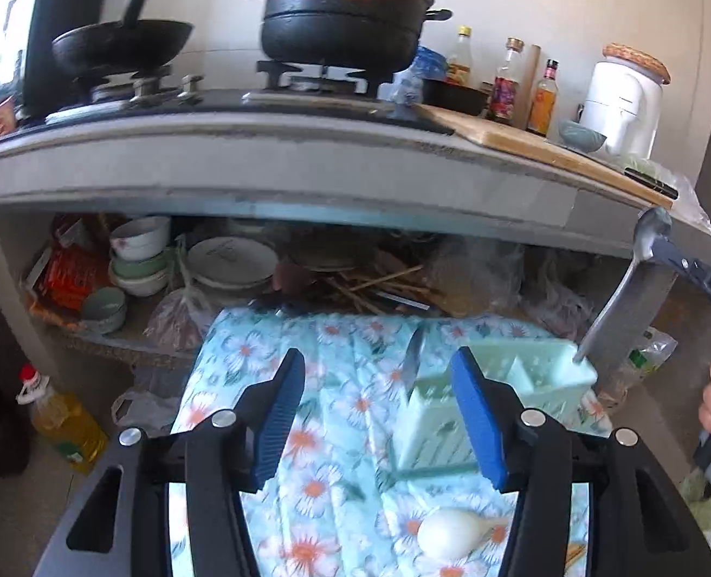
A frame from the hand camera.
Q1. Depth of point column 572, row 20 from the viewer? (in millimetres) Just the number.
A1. 584

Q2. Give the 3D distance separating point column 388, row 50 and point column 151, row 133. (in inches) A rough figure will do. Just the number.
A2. 14

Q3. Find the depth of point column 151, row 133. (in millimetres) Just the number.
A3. 264

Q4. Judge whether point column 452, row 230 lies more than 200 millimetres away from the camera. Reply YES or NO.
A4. YES

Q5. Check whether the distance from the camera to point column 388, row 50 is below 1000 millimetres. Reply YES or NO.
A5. YES

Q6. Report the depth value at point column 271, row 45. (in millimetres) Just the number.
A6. 399

